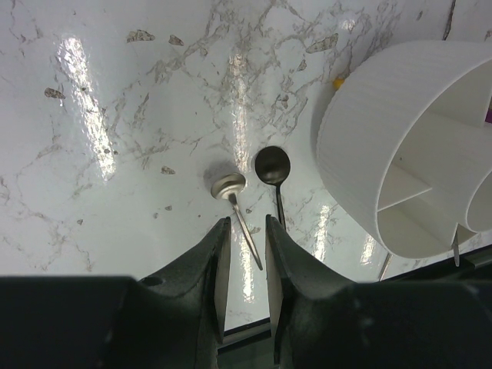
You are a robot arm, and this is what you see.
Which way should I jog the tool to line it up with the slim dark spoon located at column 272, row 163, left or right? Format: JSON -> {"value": "right"}
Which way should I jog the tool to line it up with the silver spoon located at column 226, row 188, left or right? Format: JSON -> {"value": "left"}
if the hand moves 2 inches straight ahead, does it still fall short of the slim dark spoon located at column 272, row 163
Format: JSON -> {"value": true}
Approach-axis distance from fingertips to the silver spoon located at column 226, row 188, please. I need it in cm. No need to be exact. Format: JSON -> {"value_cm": 7}
